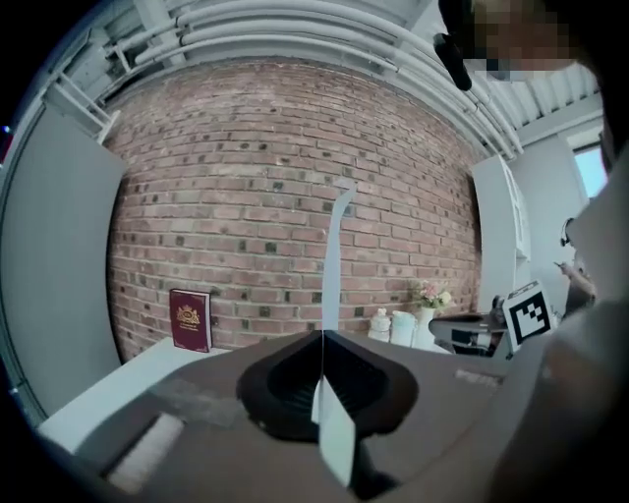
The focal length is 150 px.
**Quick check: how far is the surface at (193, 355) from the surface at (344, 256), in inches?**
My estimate is 26.0 inches.

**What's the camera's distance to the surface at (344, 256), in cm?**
55.5 centimeters, roughly.

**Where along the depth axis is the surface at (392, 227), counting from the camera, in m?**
Its depth is about 0.598 meters.

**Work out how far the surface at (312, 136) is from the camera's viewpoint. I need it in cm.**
The camera is 54.1 centimeters from the surface at (312, 136).

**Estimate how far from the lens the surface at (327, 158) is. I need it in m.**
Depth: 0.551 meters.

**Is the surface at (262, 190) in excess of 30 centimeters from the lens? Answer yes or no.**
Yes

